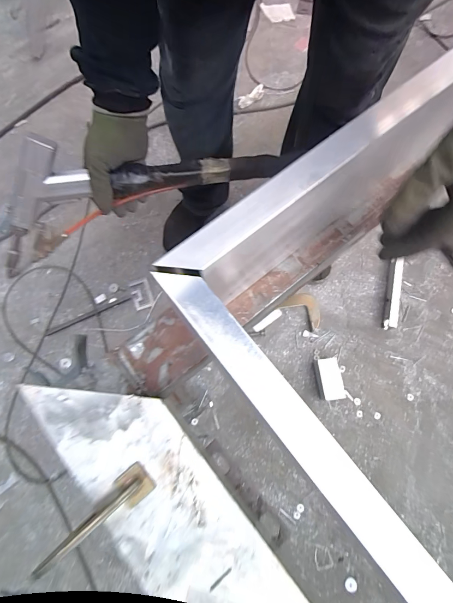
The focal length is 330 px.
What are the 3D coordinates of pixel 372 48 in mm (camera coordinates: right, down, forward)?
(210, -364, 476)

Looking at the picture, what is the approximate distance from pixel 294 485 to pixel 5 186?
1217 mm

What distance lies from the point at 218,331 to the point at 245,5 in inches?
20.58

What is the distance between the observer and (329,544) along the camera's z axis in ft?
2.514

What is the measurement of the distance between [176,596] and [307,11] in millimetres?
1694

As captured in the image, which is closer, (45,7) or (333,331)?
(333,331)

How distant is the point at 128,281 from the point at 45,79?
2.770 ft

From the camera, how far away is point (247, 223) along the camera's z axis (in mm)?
289

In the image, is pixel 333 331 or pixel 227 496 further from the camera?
pixel 333 331

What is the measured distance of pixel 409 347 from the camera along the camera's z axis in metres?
0.904

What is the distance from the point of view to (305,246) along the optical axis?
44.4cm

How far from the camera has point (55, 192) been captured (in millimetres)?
494

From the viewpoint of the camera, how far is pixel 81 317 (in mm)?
934

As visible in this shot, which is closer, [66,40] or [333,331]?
[333,331]

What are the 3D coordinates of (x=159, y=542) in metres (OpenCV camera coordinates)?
(-0.057, 0.207, 0.283)

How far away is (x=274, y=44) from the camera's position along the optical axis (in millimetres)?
1201

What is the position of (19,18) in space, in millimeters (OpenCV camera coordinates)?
(-776, -1063, 1242)

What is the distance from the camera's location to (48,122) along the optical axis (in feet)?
3.582

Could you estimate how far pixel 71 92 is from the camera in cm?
112.8

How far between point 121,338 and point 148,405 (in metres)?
0.629

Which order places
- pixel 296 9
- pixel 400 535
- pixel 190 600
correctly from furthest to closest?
1. pixel 296 9
2. pixel 190 600
3. pixel 400 535

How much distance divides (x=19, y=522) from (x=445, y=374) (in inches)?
44.34

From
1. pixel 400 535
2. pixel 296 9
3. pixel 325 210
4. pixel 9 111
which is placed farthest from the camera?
pixel 296 9
